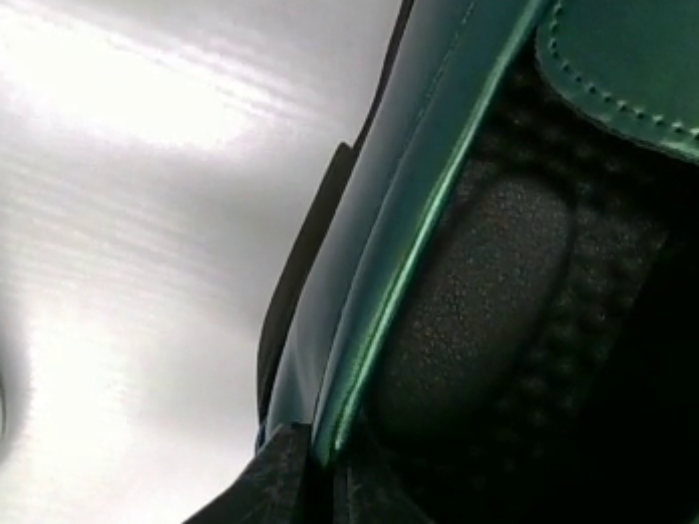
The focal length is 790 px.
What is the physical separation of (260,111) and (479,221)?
10.1 centimetres

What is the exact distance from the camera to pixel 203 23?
250 millimetres

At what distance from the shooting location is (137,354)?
25.9 centimetres

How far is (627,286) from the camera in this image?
0.178 metres

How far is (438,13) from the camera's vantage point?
117 mm

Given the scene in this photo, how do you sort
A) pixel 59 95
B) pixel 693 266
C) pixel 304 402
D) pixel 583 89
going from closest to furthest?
pixel 583 89 → pixel 304 402 → pixel 693 266 → pixel 59 95

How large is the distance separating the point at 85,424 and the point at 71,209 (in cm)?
7.1

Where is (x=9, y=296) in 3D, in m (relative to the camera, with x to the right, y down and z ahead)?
(-0.110, 0.011, 0.253)

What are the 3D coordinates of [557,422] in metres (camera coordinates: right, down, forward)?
(0.048, 0.037, 0.179)

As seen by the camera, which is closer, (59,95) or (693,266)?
(693,266)

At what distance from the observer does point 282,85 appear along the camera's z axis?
254 mm

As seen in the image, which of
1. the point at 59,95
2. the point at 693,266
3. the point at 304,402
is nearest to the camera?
the point at 304,402

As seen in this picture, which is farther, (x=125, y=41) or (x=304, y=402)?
(x=125, y=41)

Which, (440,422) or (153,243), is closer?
(440,422)

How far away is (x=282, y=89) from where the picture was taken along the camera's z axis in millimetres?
254

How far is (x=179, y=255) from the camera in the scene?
0.844 ft

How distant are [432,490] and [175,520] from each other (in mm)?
123

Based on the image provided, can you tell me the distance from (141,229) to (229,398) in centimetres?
6.3

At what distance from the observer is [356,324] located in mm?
111

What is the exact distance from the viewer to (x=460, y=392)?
7.27 inches

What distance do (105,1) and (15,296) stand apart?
9.6cm

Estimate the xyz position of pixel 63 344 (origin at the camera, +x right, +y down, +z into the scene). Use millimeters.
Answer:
(-94, 27, 257)

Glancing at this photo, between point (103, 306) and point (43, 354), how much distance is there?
26 mm
